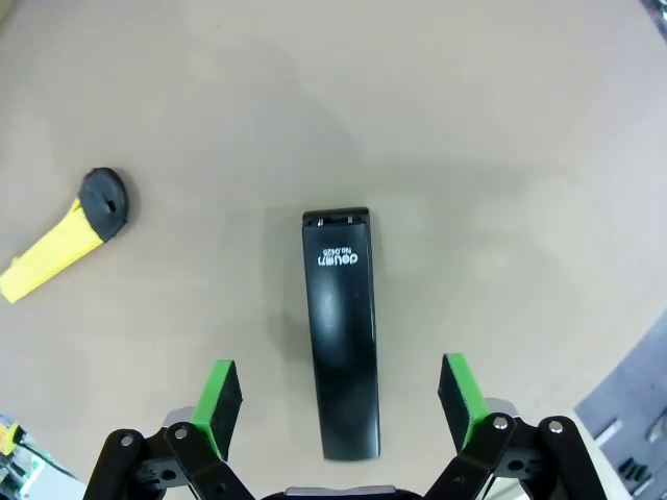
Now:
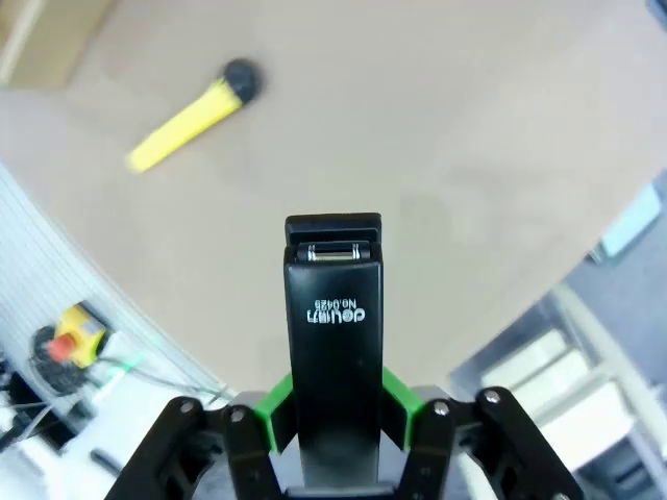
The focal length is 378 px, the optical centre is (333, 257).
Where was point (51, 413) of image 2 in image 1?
out of view
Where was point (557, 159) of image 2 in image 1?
[549, 315]
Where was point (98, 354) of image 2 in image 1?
[17, 441]
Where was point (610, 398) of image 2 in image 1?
hidden
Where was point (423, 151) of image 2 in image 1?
hidden
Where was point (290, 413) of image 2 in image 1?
on the gripper
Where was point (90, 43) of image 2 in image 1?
out of view
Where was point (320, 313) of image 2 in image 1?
moved
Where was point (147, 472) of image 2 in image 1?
on the gripper
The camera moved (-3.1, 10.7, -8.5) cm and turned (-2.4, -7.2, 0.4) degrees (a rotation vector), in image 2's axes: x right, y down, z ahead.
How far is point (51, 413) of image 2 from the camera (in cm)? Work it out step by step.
In image 1: out of view, so can't triangulate
Depth by eye ≈ 66.9 cm
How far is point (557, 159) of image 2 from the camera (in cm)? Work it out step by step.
In image 1: (549, 315)
Lens distortion: too large to triangulate
Depth by eye ≈ 26.9 cm
